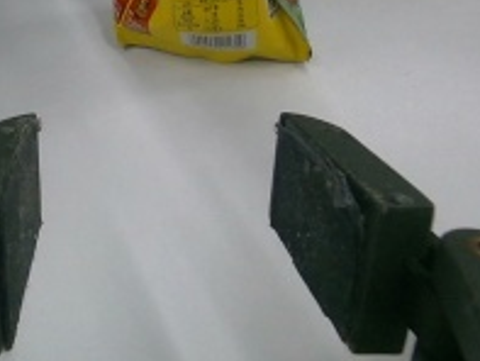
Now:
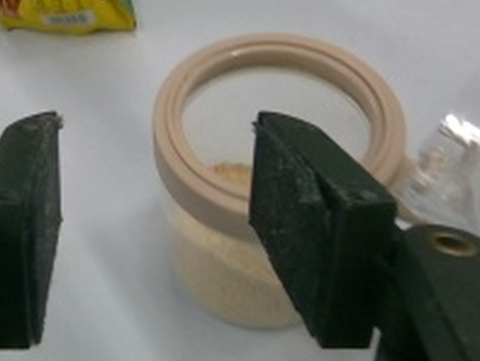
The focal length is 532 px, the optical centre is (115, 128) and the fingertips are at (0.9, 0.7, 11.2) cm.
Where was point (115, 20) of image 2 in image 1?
[281, 47]
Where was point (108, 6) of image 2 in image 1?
[277, 26]
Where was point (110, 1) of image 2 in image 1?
[281, 20]
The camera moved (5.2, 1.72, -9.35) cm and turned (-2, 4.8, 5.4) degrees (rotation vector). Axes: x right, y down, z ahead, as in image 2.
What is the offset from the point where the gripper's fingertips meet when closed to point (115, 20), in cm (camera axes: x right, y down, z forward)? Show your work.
Match in image 1: (281, 47)
Lens distortion: small
Without the rotation = (281, 47) rotated by (2, -4.8, -5.4) degrees = (225, 17)
Parallax in x = 225 - 115 = 110 px
Pixels from centre = 225 - 115 = 110 px
Depth = (focal length × move right - pixels from centre × move ahead) / parallax = (532 × 5.2 - 110 × (-9.35)) / 110 = (2766.4 - (-1028.5)) / 110 = 3794.9 / 110 = 34.5 cm
Right of the camera = (x - centre x) × depth / focal length = (115 - 115) × 34.5 / 532 = 0.0 cm
Down from the camera = (y - centre y) × depth / focal length = (20 - 128) × 34.5 / 532 = -7.0 cm
Offset = (right, down, depth) - fingertips = (0.0, -7.0, 34.5) - (0.9, 0.7, 11.2) = (-0.9, -7.7, 23.3) cm
Between the fingers? no
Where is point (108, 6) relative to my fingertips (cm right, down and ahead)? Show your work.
Match in image 1: (277, 26)
Lens distortion: small
Without the rotation = (277, 26) rotated by (2, -4.8, -5.4) degrees = (220, -4)
Parallax in x = 220 - 108 = 112 px
Pixels from centre = 220 - 115 = 105 px
Depth = (focal length × move right - pixels from centre × move ahead) / parallax = (532 × 5.2 - 105 × (-9.35)) / 112 = (2766.4 - (-981.75)) / 112 = 3748.15 / 112 = 33.5 cm
Right of the camera = (x - centre x) × depth / focal length = (108 - 115) × 33.5 / 532 = -0.4 cm
Down from the camera = (y - centre y) × depth / focal length = (6 - 128) × 33.5 / 532 = -7.7 cm
Offset = (right, down, depth) - fingertips = (-0.4, -7.7, 33.5) - (0.9, 0.7, 11.2) = (-1.3, -8.4, 22.3) cm
Between the fingers? no
